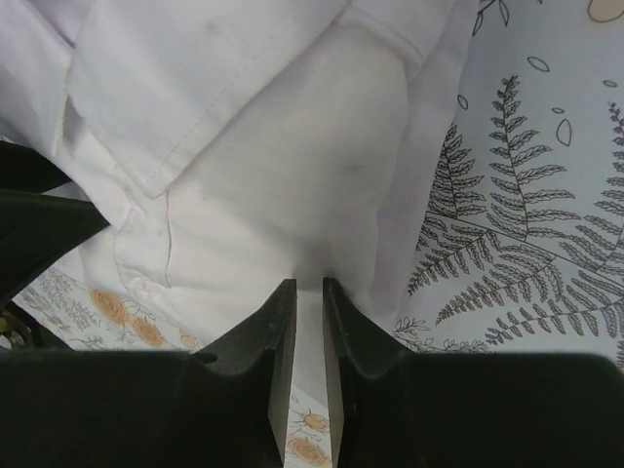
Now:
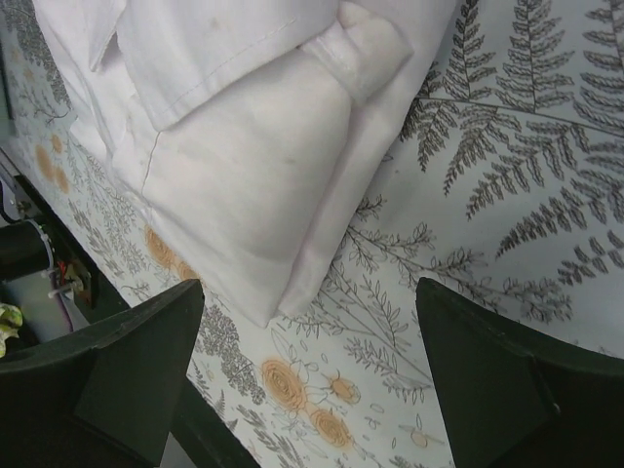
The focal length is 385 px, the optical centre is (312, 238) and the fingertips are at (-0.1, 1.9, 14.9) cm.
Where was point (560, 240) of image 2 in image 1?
[484, 313]
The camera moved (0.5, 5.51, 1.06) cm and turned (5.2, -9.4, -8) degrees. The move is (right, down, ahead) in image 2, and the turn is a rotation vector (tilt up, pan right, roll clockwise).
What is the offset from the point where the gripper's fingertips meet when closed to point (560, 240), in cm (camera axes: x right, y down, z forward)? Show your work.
Same point in image 1: (484, 313)
Lens distortion: small
With the camera's turn undone = (484, 313) rotated by (-5.2, 9.4, 8) degrees = (556, 390)
Disparity in y = 390 − 240 = 150 px
Pixels from centre = 390 − 238 = 152 px
Depth = (focal length × move down − pixels from centre × move ahead) ÷ disparity = (385 × 5.51 − 152 × 1.06) ÷ 150 = (2121.35 − 161.12) ÷ 150 = 1960.23 ÷ 150 = 13.1 cm
Right of the camera ≈ 8.6 cm
Down from the camera ≈ 0.1 cm
Offset = (right, down, depth) − fingertips = (8.6, 0.1, 13.1) − (-0.1, 1.9, 14.9) = (8.7, -1.8, -1.8) cm
If I closed now, would that point be between the fingertips? no
